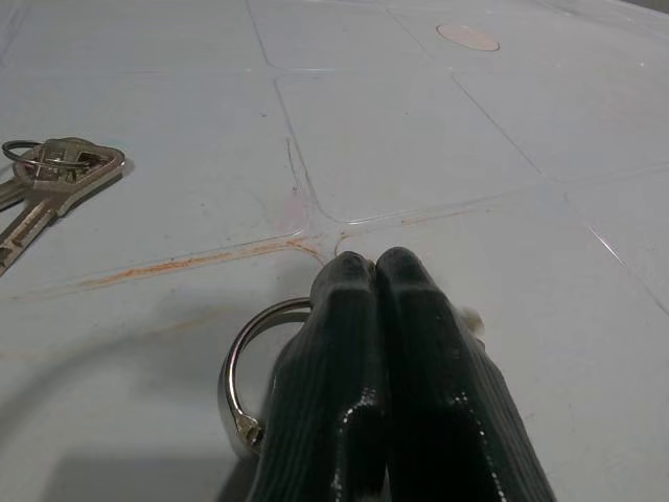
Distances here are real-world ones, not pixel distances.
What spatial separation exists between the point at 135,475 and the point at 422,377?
6.1 cm

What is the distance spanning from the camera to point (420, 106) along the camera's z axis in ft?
0.691

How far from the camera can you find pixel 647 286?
5.87 inches

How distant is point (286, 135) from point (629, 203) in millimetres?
145

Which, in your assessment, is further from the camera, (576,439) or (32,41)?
(32,41)

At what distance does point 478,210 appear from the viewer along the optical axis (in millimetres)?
164

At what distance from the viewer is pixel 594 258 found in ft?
0.510

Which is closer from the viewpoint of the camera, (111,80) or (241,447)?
(241,447)

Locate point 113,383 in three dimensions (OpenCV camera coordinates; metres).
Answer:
(-0.048, 0.030, 0.094)

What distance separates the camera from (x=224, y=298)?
0.375ft

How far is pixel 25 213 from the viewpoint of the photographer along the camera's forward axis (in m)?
0.112

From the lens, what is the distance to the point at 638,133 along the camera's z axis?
0.237m

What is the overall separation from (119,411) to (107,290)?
33 millimetres

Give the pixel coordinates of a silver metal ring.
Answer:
[241, 377]

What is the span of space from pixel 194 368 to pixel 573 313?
11.2cm

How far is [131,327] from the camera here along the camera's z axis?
104 millimetres

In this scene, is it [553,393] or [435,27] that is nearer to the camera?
[553,393]

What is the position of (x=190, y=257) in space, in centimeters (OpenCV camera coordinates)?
(-4.0, 0.3, 12.2)
